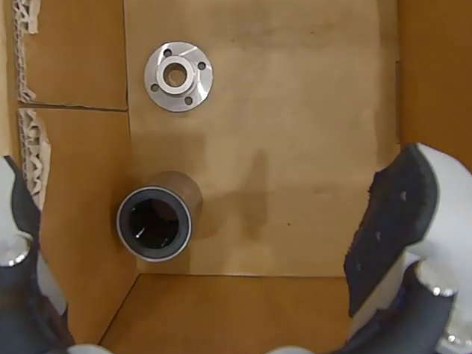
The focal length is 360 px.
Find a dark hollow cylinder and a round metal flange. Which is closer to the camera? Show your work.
Dark hollow cylinder: at (155, 225), depth ~ 25.8 cm
Round metal flange: at (177, 75), depth ~ 29.3 cm
Comparison: 25.8 < 29.3
Closer to the camera: dark hollow cylinder
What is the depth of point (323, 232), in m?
0.29
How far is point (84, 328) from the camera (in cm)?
20.1
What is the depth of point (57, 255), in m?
0.17
